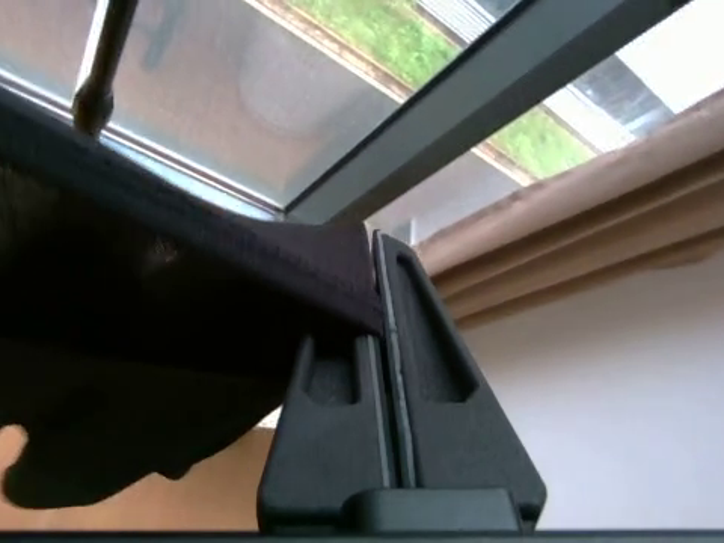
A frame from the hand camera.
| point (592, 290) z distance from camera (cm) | 107 |
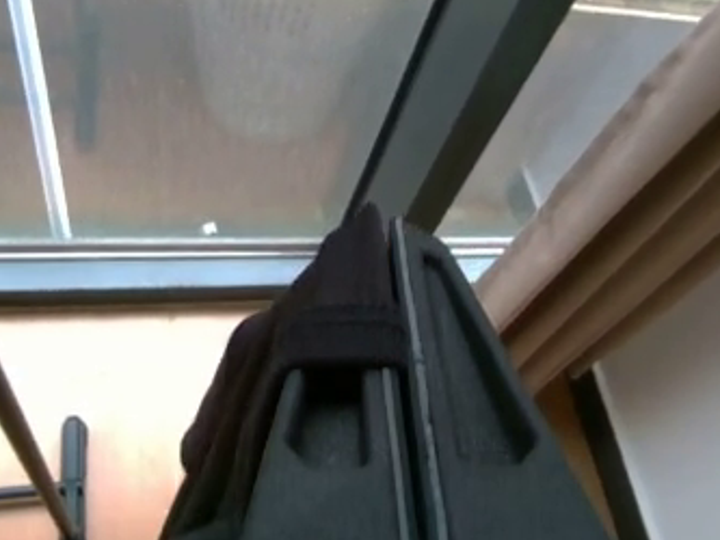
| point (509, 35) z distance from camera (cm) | 78 |
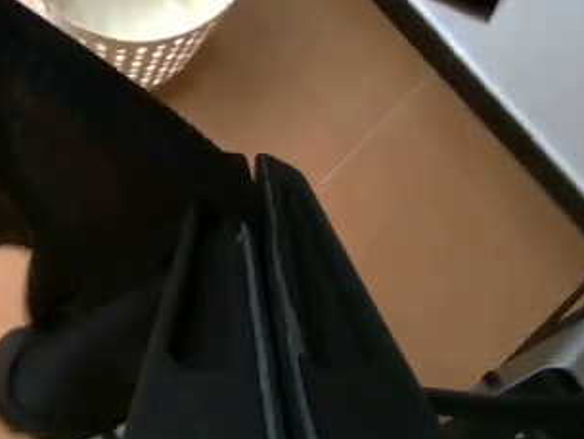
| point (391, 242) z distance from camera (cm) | 144 |
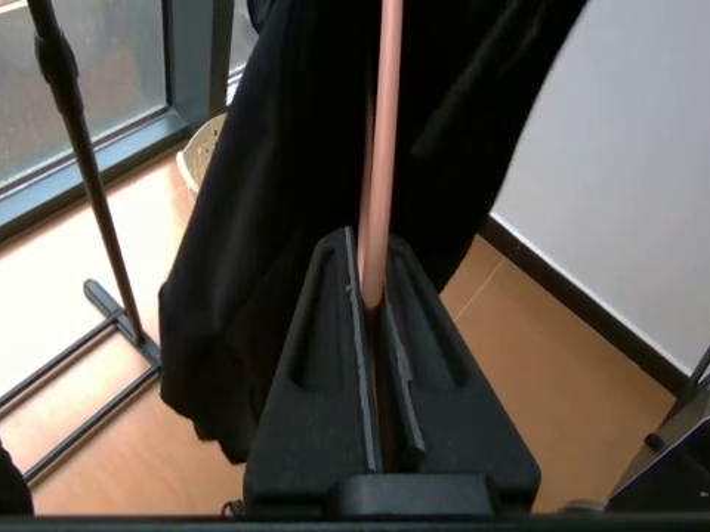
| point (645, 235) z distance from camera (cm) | 123 |
